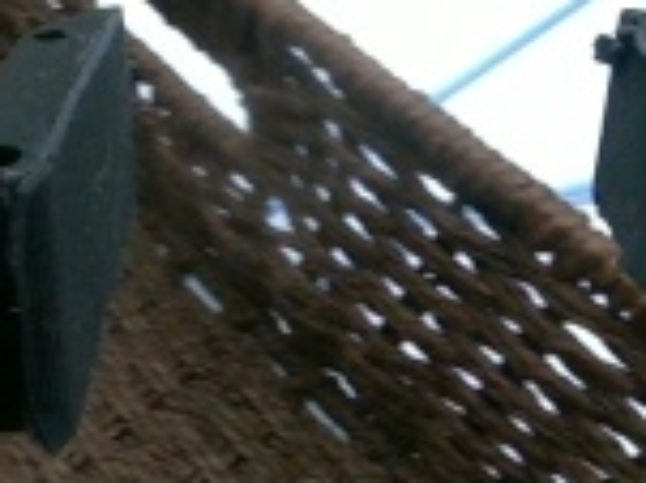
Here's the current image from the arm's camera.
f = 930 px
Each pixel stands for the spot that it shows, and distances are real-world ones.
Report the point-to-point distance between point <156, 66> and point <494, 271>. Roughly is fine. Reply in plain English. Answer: 12cm
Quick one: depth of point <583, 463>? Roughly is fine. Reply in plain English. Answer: Depth: 18cm.
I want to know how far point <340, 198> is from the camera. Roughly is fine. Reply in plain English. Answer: The camera is 21cm from point <340, 198>.
